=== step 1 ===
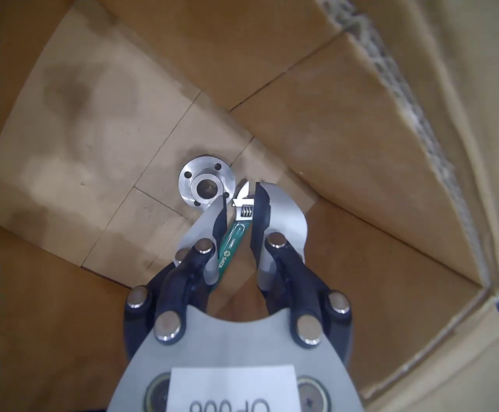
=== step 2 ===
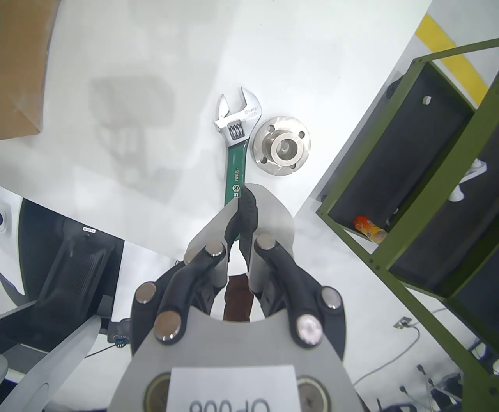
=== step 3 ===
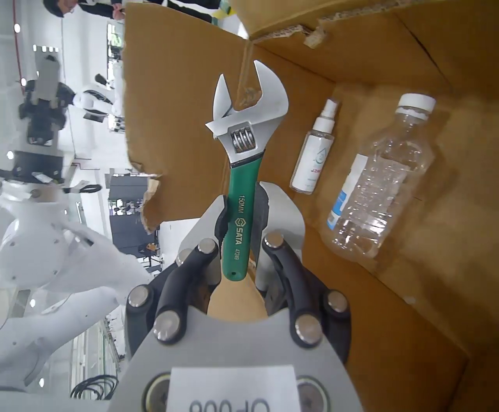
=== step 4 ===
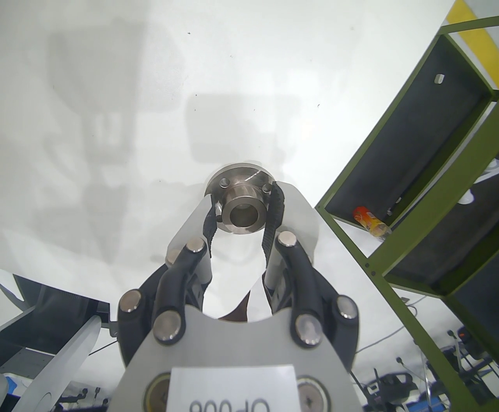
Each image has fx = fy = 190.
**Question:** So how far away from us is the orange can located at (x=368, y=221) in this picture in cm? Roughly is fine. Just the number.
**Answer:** 70

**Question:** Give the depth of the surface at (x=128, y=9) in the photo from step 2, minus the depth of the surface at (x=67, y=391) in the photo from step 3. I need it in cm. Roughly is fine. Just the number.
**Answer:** -334

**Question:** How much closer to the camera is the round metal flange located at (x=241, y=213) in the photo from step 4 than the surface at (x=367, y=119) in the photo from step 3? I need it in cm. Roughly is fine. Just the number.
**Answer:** 11

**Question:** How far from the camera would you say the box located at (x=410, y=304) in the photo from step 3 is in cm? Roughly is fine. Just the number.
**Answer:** 20

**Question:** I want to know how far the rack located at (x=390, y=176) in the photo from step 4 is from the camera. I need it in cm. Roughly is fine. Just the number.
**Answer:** 70

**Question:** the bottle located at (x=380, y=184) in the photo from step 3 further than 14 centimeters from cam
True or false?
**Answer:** True

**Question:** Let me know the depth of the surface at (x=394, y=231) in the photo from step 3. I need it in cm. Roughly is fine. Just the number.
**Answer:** 21

